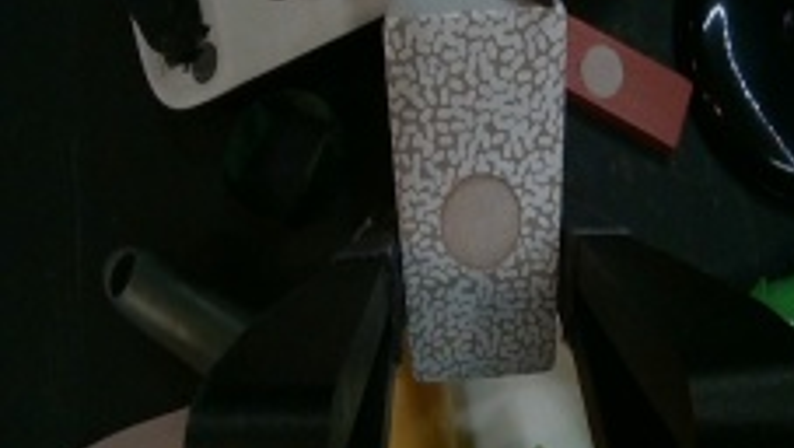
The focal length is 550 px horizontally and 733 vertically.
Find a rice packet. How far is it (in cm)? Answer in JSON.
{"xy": [473, 180], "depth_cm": 11.9}
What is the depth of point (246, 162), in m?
0.225
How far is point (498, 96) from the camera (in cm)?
11.3
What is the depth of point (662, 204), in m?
0.235
